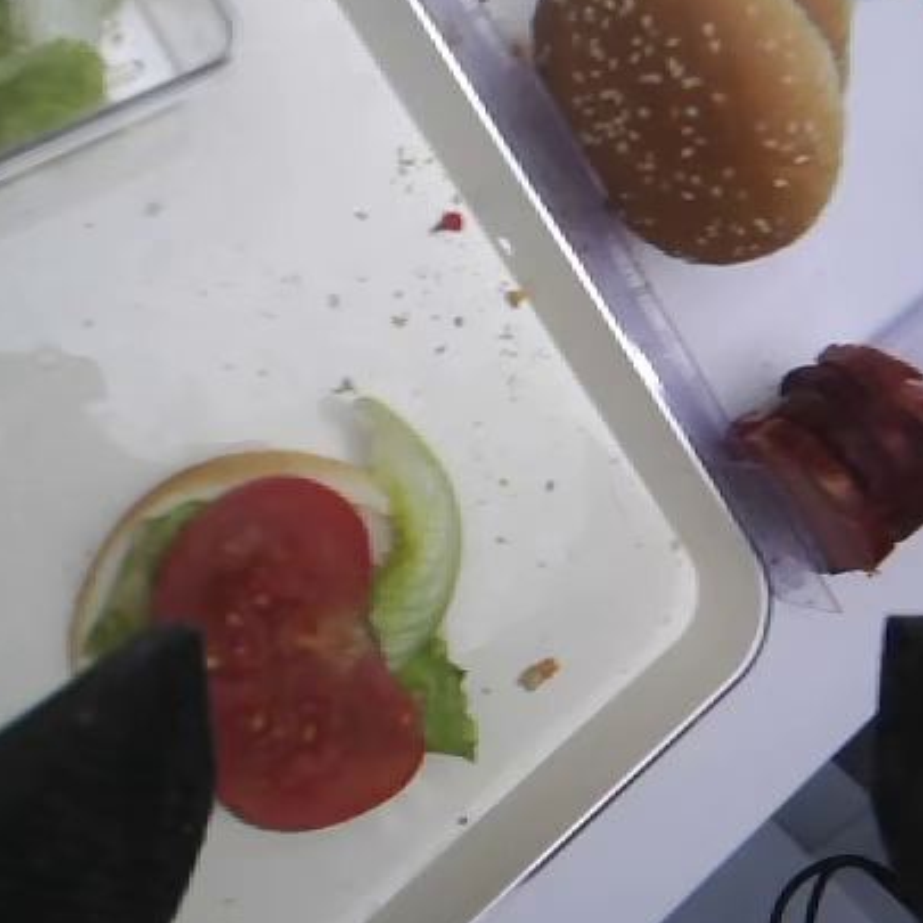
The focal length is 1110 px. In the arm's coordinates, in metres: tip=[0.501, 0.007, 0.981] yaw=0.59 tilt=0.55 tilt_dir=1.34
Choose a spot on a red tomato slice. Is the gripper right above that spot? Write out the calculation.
Red tomato slice: at (270, 573)
Going straight down, the gripper lands at: (263, 554)
Error right in the picture: about 0.002 m
Error up in the picture: about -0.005 m
Picture right, in the arm's axes = (cos(yaw), sin(yaw)) = (cos(0.59), sin(0.59)) = (0.831, 0.556)
Picture up, in the arm's axes = (-sin(yaw), cos(yaw)) = (-0.556, 0.831)
Move = error right * picture right + error up * picture up = 0.002 * (0.831, 0.556) + (-0.005) * (-0.556, 0.831) = (0.004, -0.003) m
Goal = tip + move = (0.501, 0.007) + (0.004, -0.003) = (0.505, 0.004) m
Length of the move = sqrt(0.004^2 + (-0.003)^2) = 0.005 m
Lined up (within 0.02 m)? 0.005 < 0.02, so yes
